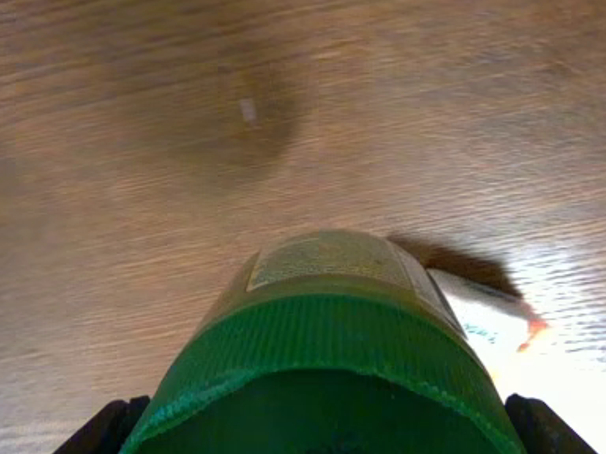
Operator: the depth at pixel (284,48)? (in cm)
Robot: The depth is 18.6 centimeters.
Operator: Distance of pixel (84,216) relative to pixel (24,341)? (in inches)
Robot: Straight line: 2.8 inches.
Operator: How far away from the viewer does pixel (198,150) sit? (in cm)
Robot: Estimated at 20.0 centimeters.
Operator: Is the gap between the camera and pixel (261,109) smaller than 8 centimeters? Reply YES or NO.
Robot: NO
